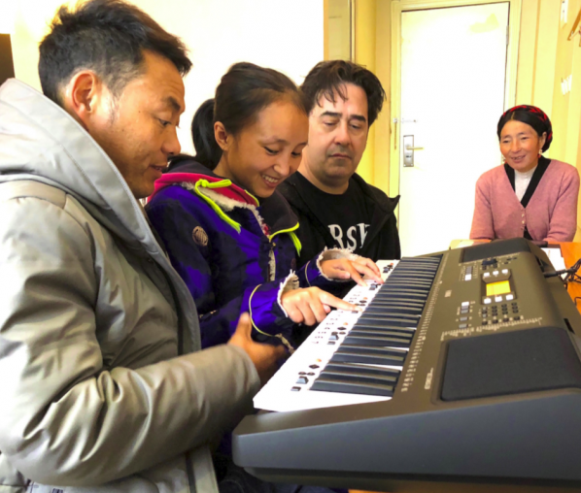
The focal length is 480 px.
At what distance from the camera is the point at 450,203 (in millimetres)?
4210

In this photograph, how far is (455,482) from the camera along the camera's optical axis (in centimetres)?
43

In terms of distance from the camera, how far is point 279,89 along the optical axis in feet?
3.36

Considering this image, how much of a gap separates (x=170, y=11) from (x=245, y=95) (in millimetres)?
1243

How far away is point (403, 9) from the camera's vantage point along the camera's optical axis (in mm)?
4029

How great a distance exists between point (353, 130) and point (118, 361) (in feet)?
3.65

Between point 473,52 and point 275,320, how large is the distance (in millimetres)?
3939

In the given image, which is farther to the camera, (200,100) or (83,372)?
(200,100)

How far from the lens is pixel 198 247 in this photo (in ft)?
2.85

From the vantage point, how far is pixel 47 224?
0.51m

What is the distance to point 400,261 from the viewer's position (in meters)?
1.08

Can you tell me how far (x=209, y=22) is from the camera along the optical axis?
1.99 m

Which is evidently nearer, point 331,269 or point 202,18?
point 331,269

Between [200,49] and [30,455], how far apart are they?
1866 millimetres

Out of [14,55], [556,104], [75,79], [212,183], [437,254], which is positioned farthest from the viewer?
[556,104]

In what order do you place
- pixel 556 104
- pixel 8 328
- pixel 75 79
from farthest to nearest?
pixel 556 104 > pixel 75 79 > pixel 8 328

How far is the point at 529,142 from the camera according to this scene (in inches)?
85.6

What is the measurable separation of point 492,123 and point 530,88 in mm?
375

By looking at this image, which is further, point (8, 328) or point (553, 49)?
point (553, 49)

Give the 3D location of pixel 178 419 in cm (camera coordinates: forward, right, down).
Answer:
(54, -13, 19)

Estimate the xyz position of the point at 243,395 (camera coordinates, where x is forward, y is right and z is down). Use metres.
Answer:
(0.62, -0.06, 0.19)

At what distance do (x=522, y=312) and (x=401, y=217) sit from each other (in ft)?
12.6

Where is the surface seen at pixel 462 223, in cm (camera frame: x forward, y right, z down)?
(422, 151, -20)
